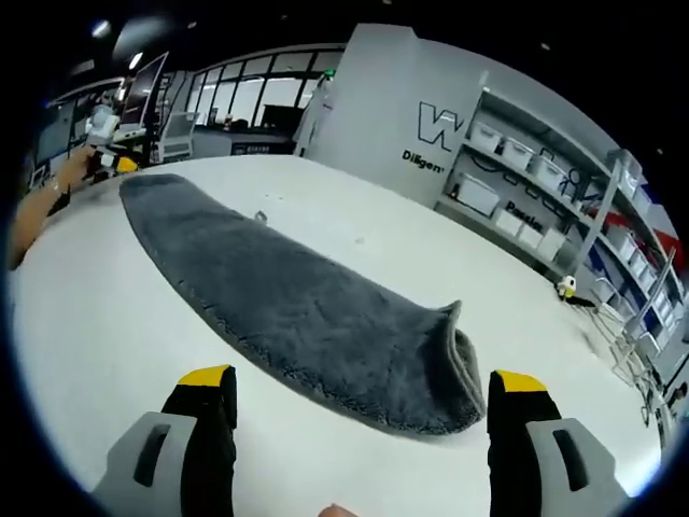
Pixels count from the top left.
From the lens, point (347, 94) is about 2.15 metres away.
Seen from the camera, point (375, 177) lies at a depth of 2.55 metres.
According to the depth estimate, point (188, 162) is 0.56 metres from the camera.
